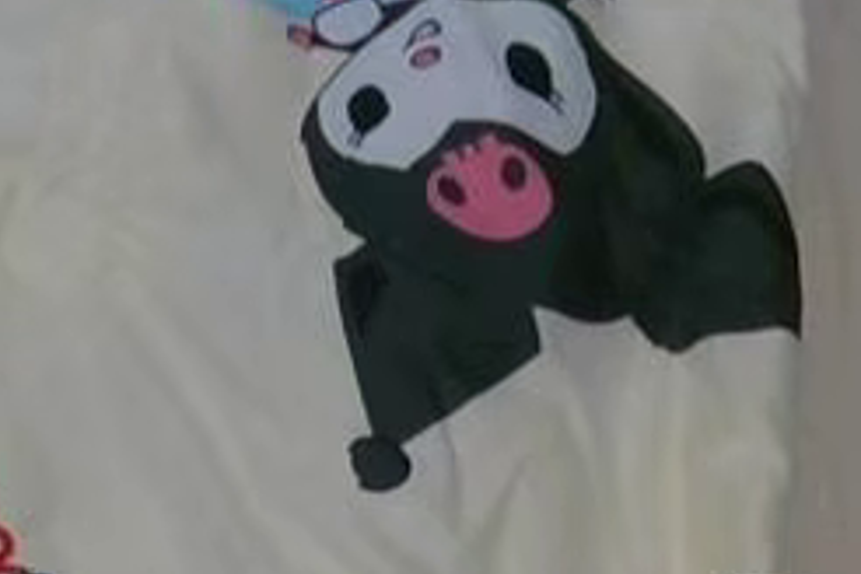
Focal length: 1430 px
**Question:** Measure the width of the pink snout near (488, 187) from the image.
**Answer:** 40 millimeters

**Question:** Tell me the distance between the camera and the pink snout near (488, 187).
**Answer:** 453 millimeters

